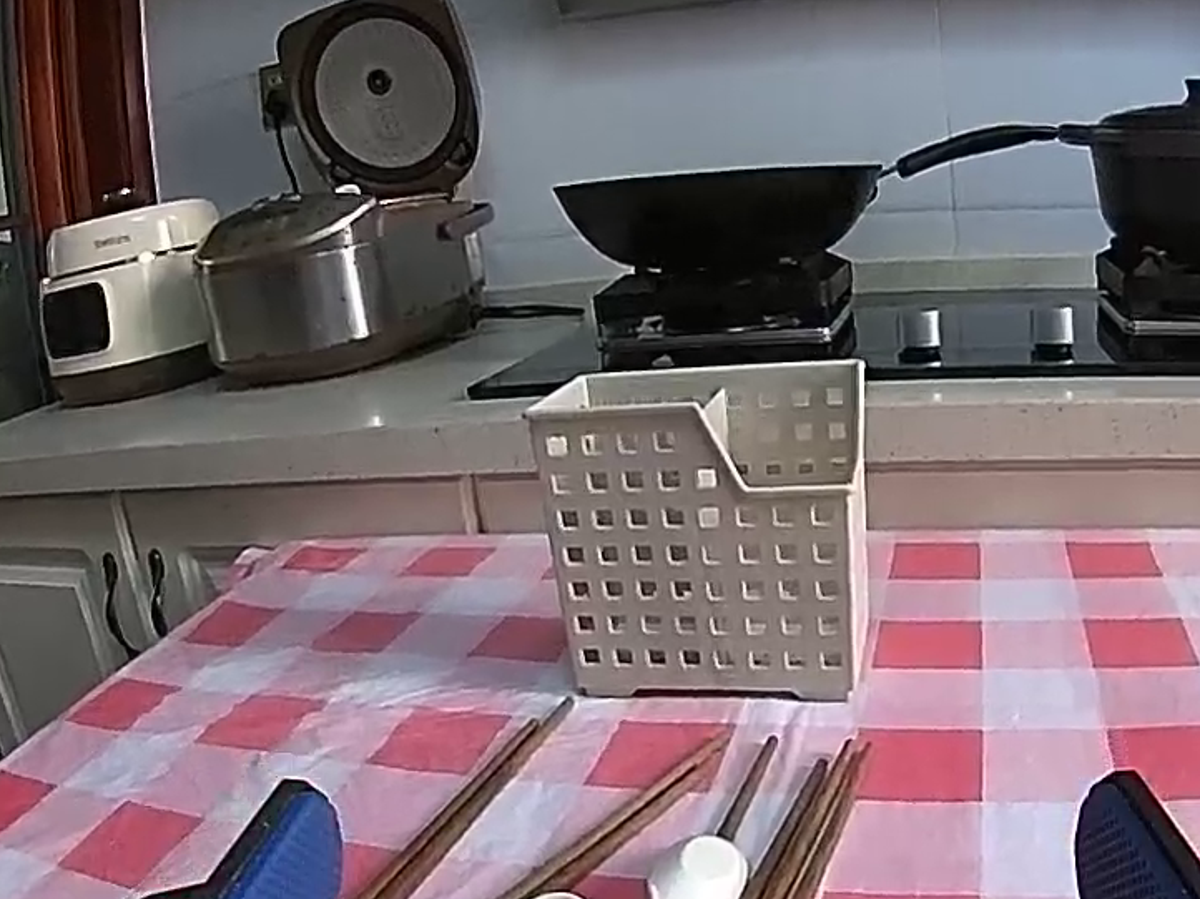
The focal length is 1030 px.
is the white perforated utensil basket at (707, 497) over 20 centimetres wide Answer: no
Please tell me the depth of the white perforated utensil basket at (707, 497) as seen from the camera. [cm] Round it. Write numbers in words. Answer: forty-six centimetres
